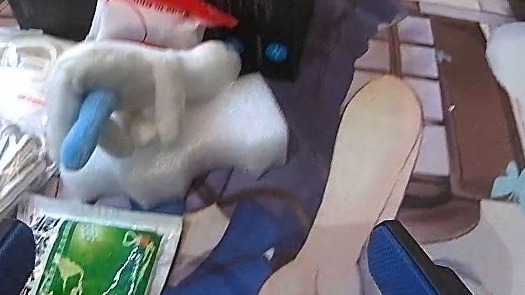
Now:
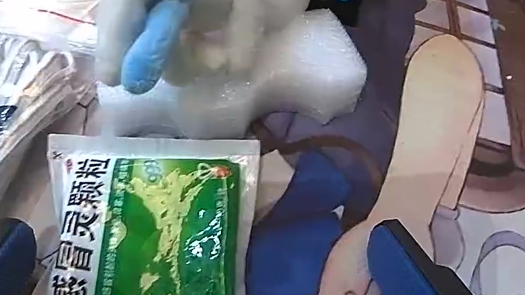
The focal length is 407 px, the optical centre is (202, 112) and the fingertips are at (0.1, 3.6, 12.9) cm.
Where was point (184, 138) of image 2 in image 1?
[127, 203]
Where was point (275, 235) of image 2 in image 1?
[211, 277]
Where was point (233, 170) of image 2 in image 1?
[154, 240]
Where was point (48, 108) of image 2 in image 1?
[25, 184]
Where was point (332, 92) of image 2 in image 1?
[255, 152]
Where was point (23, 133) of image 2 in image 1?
[4, 205]
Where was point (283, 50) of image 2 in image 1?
[209, 119]
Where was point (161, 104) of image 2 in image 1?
[109, 173]
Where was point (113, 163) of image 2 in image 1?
[60, 224]
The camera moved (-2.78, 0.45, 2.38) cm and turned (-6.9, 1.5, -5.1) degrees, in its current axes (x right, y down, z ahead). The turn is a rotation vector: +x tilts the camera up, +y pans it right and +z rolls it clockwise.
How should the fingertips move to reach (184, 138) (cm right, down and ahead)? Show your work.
Same point in image 1: (127, 203)
Lens distortion: small
Corrected for the turn = (127, 203) rotated by (6.9, -1.5, 5.1) degrees = (112, 146)
Disparity in x = 112 - 184 = -72 px
Pixels from centre = 112 - 202 = -90 px
Depth = (focal length * move right - pixels from centre * move ahead) / disparity = (407 * (-2.78) - (-90) * 2.38) / (-72) = (-1131.46 - (-214.2)) / (-72) = -917.26 / (-72) = 12.7 cm
Right of the camera = (x - centre x) * depth / focal length = (184 - 202) * 12.7 / 407 = -0.6 cm
Down from the camera = (y - centre y) * depth / focal length = (138 - 112) * 12.7 / 407 = 0.8 cm
Offset = (right, down, depth) - fingertips = (-0.6, 0.8, 12.7) - (0.1, 3.6, 12.9) = (-0.7, -2.8, -0.2) cm
Between the fingers? no
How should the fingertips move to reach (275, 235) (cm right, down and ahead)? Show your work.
Same point in image 1: (211, 277)
Lens distortion: small
Corrected for the turn = (211, 277) rotated by (6.9, -1.5, 5.1) degrees = (188, 222)
Disparity in x = 188 - 275 = -87 px
Pixels from centre = 188 - 202 = -14 px
Depth = (focal length * move right - pixels from centre * move ahead) / disparity = (407 * (-2.78) - (-14) * 2.38) / (-87) = (-1131.46 - (-33.32)) / (-87) = -1098.14 / (-87) = 12.6 cm
Right of the camera ~ 2.4 cm
Down from the camera ~ 4.0 cm
Offset = (right, down, depth) - fingertips = (2.4, 4.0, 12.6) - (0.1, 3.6, 12.9) = (2.3, 0.4, -0.3) cm
Between the fingers? maybe
